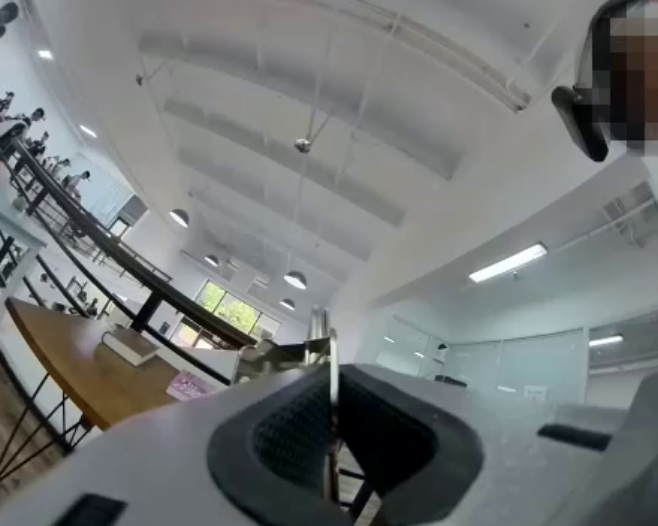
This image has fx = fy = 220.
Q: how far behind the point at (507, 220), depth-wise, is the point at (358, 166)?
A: 2.02 m
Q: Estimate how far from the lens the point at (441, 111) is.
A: 2.02 m
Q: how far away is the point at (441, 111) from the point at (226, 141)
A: 3.80 m
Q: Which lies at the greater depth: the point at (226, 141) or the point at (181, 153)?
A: the point at (181, 153)
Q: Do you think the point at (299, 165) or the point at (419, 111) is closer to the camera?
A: the point at (419, 111)
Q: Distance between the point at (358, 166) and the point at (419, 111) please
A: 1.31 m
